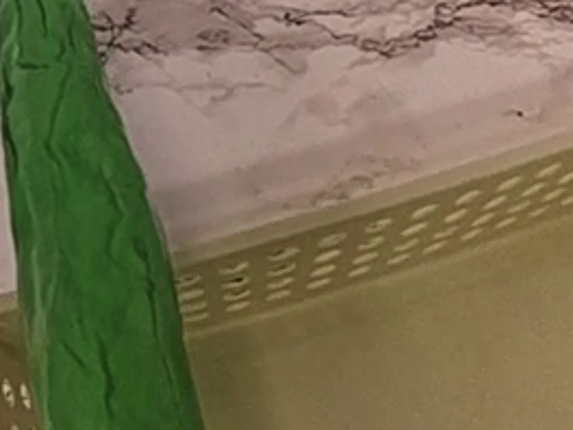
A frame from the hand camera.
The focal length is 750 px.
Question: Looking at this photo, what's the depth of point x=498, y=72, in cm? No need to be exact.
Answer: 32 cm

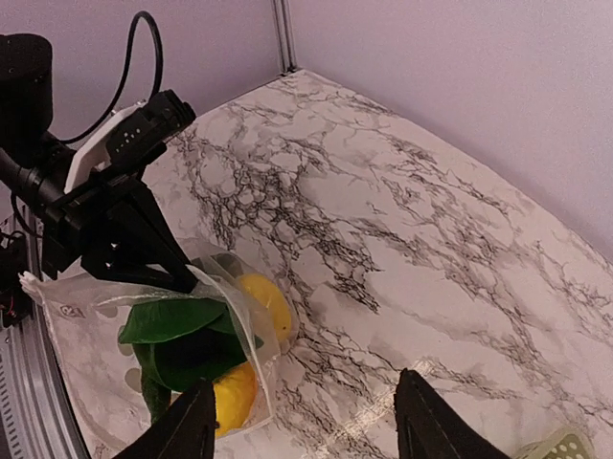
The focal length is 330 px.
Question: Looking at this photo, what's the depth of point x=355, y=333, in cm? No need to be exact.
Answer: 35 cm

